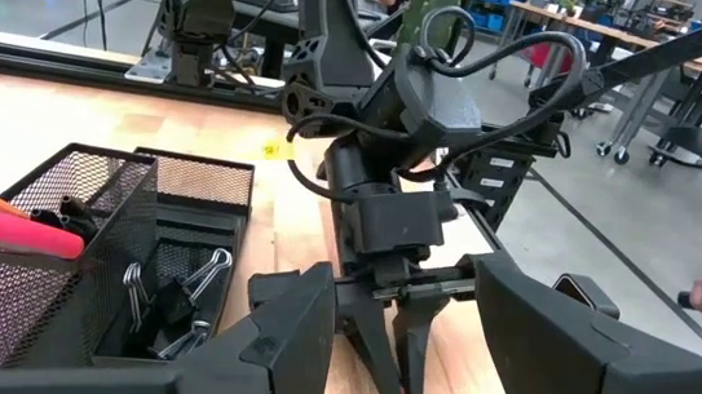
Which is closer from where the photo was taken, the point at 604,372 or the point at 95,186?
the point at 604,372

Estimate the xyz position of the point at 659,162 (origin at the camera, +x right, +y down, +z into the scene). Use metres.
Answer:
(2.963, -0.335, 3.887)

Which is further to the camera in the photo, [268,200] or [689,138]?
[689,138]

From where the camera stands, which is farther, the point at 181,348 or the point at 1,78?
the point at 1,78

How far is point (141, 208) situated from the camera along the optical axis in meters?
0.247

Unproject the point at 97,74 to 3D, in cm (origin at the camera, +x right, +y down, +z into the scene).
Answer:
(-34.6, -16.8, 58.0)

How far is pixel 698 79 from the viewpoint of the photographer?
3.328m

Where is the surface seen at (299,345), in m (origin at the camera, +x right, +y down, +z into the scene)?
(-0.009, 0.025, 0.070)

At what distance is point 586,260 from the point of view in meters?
2.093

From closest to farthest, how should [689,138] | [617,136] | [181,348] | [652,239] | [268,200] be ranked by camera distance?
1. [181,348]
2. [268,200]
3. [652,239]
4. [689,138]
5. [617,136]

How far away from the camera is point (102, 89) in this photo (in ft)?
1.904

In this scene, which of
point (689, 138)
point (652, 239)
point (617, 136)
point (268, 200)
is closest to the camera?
point (268, 200)

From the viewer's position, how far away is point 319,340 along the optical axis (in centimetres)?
8.5

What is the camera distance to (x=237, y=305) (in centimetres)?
30.8

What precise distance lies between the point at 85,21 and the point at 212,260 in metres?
4.315

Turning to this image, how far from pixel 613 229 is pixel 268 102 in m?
2.540

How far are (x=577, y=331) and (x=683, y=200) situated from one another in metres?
4.002

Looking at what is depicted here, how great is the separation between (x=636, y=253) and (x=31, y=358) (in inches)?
107.46

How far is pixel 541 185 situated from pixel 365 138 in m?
2.864

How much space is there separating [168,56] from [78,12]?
13.546 ft

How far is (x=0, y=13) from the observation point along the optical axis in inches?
133.25

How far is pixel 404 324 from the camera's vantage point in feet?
0.873

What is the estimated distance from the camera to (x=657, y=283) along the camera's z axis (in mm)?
2055
